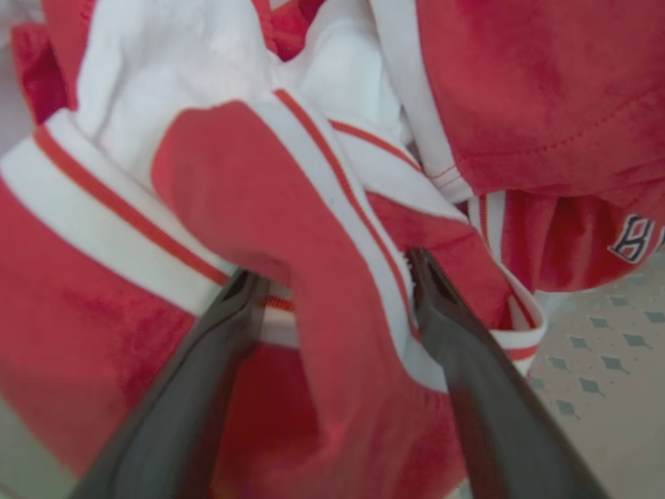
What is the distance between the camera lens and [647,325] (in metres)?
0.134

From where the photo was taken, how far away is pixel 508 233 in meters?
0.140

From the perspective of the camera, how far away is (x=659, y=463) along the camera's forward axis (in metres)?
0.105

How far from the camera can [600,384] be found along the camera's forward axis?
0.134 metres

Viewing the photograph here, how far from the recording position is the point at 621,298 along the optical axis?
0.149 m

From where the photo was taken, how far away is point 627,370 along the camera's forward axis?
130mm

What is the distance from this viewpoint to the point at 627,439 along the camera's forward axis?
11.6 cm

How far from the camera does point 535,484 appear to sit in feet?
0.171

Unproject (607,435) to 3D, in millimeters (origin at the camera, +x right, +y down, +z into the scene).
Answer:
(101, 68, 121)

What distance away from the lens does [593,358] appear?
5.60 inches
